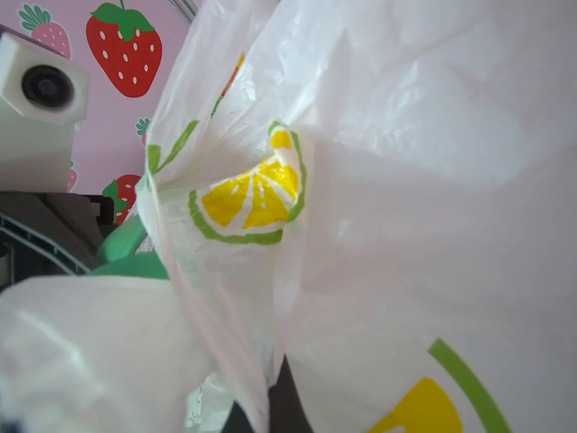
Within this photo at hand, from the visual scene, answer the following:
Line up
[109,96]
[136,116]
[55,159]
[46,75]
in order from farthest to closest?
1. [136,116]
2. [109,96]
3. [55,159]
4. [46,75]

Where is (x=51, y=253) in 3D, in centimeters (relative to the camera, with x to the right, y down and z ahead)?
(-10.6, 1.5, 9.9)

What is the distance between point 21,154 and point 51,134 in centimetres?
1.7

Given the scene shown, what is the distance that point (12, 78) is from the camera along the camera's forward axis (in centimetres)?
10.0

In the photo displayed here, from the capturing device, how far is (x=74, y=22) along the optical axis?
480 millimetres

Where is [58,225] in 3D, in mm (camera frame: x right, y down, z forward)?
(-111, 4, 108)

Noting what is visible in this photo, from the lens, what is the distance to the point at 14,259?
0.106 meters

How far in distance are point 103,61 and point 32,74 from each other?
60.6cm

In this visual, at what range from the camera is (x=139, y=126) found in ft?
2.073

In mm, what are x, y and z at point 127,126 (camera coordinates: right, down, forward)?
(-434, -227, 610)

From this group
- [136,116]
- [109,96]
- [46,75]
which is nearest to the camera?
[46,75]

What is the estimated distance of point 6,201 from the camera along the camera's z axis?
10.4 centimetres

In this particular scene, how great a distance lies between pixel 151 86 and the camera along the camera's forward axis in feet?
2.050

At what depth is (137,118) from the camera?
623mm

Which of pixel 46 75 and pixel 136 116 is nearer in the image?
pixel 46 75

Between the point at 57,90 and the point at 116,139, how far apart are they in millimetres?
605

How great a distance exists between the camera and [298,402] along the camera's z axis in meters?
0.065

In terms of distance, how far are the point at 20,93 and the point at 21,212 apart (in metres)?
0.054

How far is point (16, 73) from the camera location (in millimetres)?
100

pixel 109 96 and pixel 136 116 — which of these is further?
pixel 136 116

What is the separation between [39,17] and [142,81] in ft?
0.682

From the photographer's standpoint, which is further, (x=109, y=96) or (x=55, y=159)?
(x=109, y=96)

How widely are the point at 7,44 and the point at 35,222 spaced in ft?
0.250
